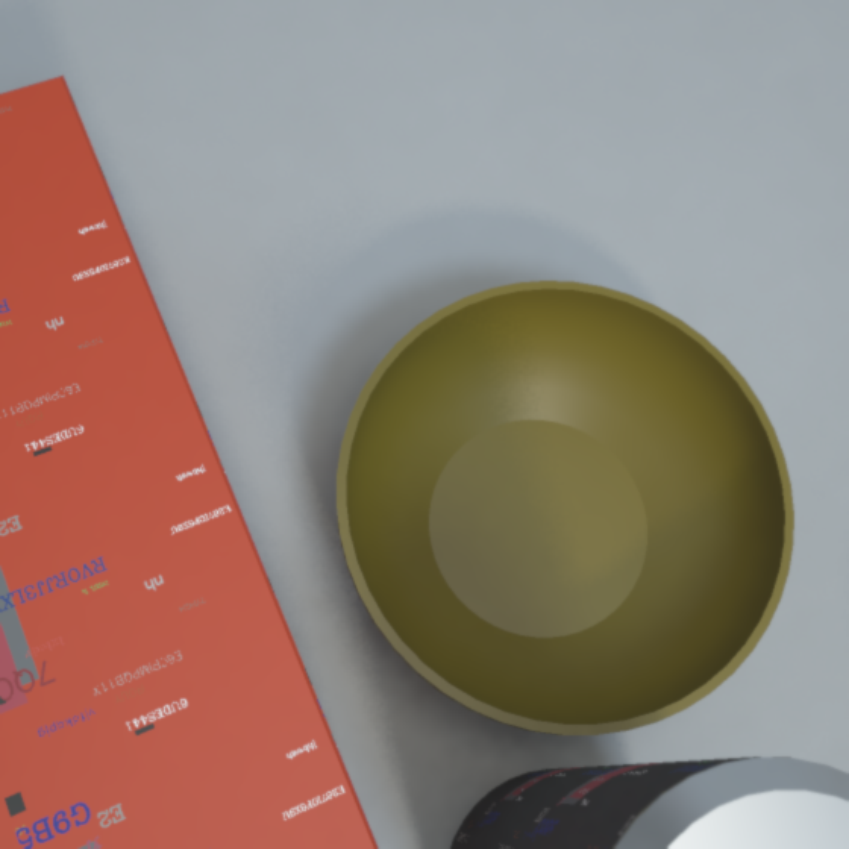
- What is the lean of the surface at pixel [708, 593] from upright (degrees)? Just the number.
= 41
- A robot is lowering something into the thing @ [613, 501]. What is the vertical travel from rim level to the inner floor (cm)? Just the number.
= 3.2
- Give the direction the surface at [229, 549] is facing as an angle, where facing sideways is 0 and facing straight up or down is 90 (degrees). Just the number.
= 90
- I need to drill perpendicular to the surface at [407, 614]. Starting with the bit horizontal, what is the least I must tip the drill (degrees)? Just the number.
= 42
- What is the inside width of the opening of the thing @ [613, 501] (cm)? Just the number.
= 10.0
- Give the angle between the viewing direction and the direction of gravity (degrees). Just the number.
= 19
